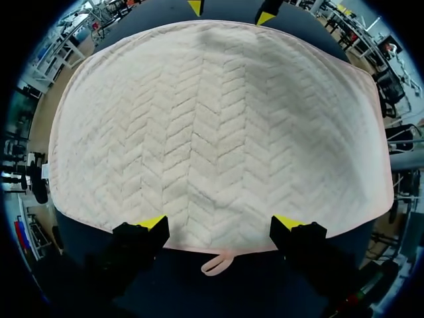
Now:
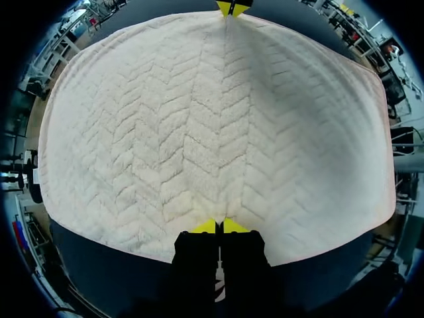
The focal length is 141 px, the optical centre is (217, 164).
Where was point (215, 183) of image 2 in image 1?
[217, 170]
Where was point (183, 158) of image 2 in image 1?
[189, 149]
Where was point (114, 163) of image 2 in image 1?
[125, 156]
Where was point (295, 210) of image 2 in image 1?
[291, 196]
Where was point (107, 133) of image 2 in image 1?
[120, 129]
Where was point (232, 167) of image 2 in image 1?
[232, 157]
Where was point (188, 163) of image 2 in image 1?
[194, 154]
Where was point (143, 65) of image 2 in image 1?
[153, 72]
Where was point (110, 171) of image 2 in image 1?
[122, 163]
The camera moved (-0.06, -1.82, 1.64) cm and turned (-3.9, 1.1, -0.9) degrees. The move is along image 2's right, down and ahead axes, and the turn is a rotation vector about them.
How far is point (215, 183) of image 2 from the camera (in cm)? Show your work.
Match in image 1: (217, 170)
Lens distortion: small
Without the rotation = (217, 170) rotated by (3.9, -1.1, 0.9) degrees = (214, 160)
Shift in y = 160 - 183 = -23 px
Pixels from centre = 160 - 164 = -4 px
Depth = (focal length * move down - pixels from centre * move ahead) / shift = (141 * (-1.82) - (-4) * 1.64) / (-23) = (-256.62 - (-6.56)) / (-23) = -250.06 / (-23) = 10.9 cm
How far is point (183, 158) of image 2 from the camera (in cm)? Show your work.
Match in image 1: (189, 149)
Lens distortion: small
Without the rotation = (189, 149) rotated by (3.9, -1.1, 0.9) degrees = (186, 139)
Shift in y = 139 - 158 = -19 px
Pixels from centre = 139 - 164 = -25 px
Depth = (focal length * move down - pixels from centre * move ahead) / shift = (141 * (-1.82) - (-25) * 1.64) / (-19) = (-256.62 - (-41)) / (-19) = -215.62 / (-19) = 11.3 cm
